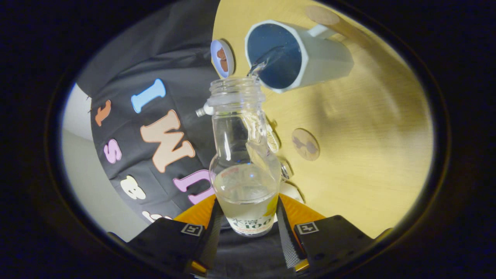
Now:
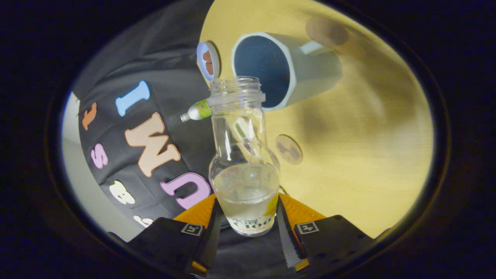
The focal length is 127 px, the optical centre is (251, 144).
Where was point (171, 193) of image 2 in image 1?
[183, 189]
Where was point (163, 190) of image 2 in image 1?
[176, 186]
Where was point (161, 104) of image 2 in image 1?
[177, 101]
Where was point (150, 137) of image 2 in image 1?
[165, 134]
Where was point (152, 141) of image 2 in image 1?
[167, 137]
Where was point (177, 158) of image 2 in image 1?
[192, 154]
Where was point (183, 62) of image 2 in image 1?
[198, 61]
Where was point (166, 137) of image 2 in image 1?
[181, 133]
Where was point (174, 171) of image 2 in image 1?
[188, 167]
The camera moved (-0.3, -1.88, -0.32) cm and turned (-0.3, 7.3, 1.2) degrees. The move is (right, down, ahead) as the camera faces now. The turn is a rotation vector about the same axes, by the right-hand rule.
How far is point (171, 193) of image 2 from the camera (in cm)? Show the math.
Same point in image 1: (183, 189)
Lens distortion: too large to triangulate
Estimated depth ≈ 66.1 cm
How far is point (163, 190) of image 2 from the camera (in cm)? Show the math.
Same point in image 1: (176, 186)
Lens distortion: too large to triangulate
Estimated depth ≈ 63.8 cm
